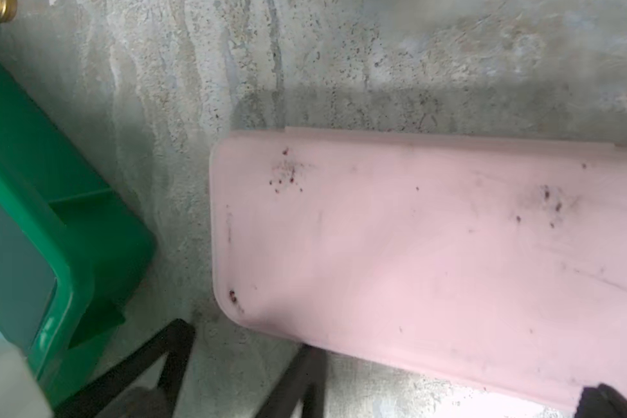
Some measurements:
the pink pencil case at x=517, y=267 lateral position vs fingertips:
2.2 inches to the right
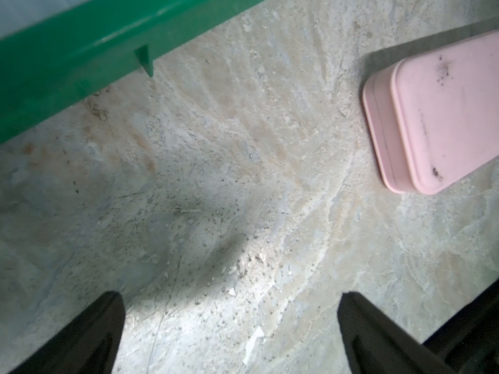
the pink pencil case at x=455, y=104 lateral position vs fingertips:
6.2 inches to the right
